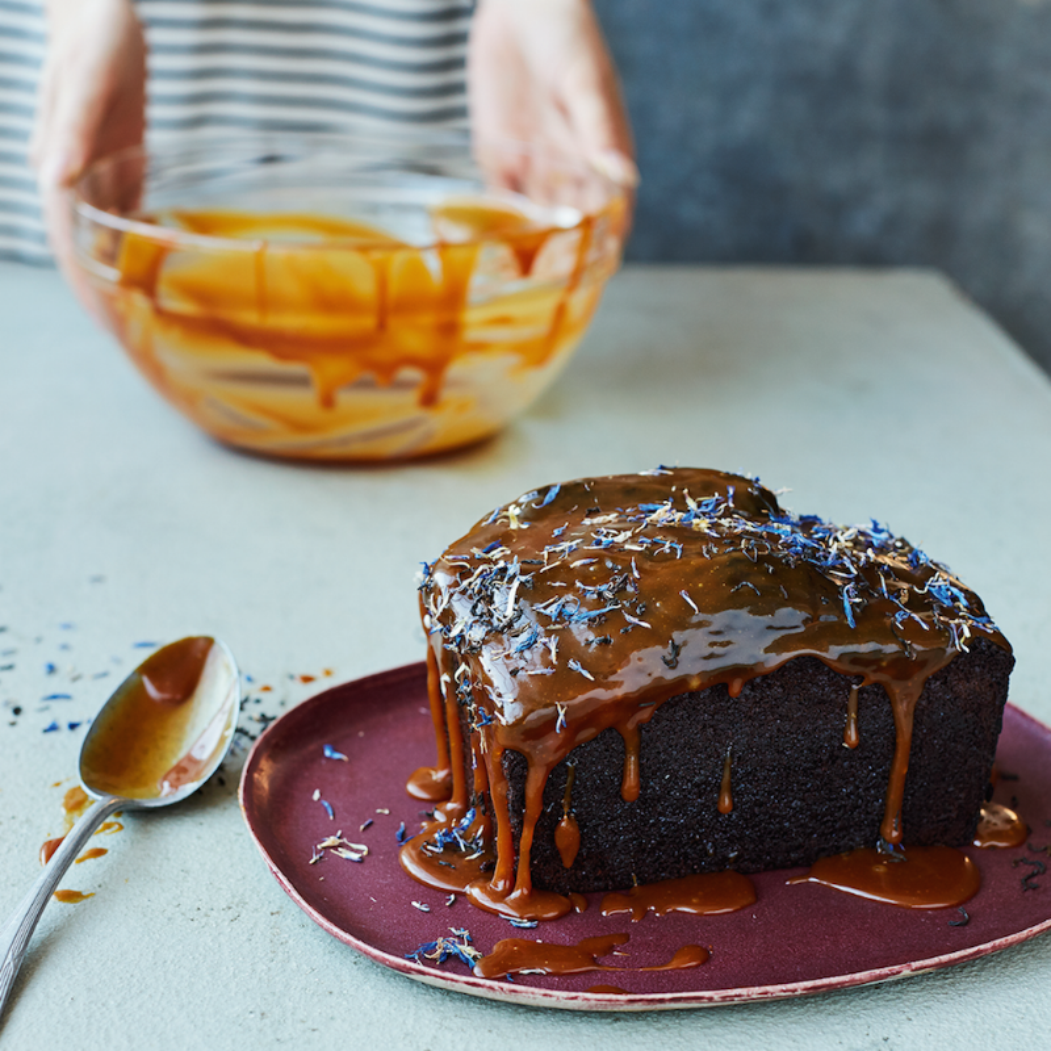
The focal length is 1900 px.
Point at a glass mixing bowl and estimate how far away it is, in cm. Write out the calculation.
Pixel: (348, 284)
Edges: (84, 276), (601, 288)
Size in the image = √((601 − 84)² + (288 − 276)²) = 517 px
Real size ≈ 23.8 cm
Distance from the camera = focal length × real size ÷ size in the image = 1900 × 23.8 ÷ 517 = 87.5 cm
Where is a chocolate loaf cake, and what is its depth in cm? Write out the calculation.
Pixel: (693, 689)
Edges: (435, 704), (1008, 673)
Size in the image = √((1008 − 435)² + (704 − 673)²) = 574 px
Real size ≈ 18.2 cm
Distance from the camera = focal length × real size ÷ size in the image = 1900 × 18.2 ÷ 574 = 60.2 cm
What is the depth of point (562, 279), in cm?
87.6
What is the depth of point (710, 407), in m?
1.026
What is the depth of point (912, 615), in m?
0.598
